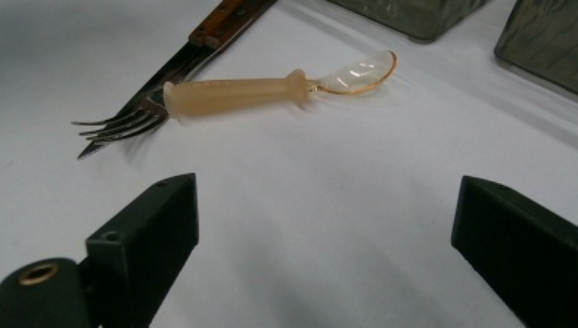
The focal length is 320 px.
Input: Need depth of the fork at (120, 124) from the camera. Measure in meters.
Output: ~0.18 m
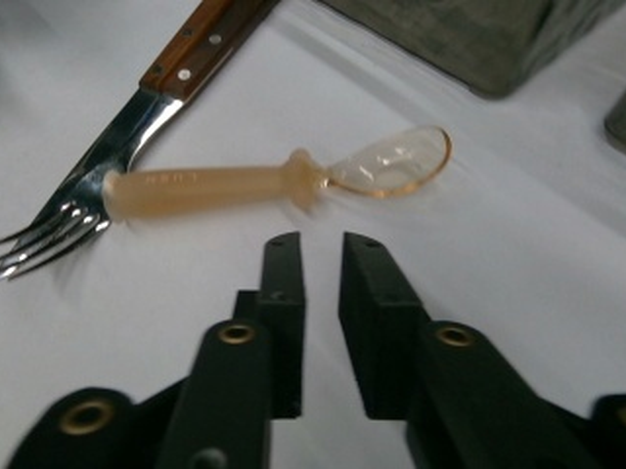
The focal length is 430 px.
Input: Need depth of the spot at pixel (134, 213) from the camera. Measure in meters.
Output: ~0.16 m
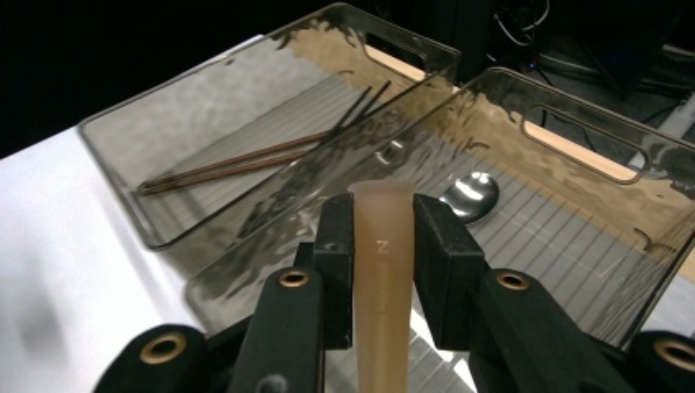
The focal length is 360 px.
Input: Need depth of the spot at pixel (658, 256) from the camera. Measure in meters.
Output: ~0.22 m
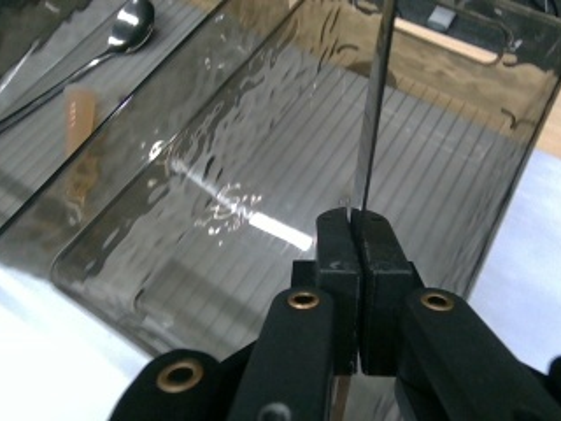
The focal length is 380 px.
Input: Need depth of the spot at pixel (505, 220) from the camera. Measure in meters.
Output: ~0.23 m
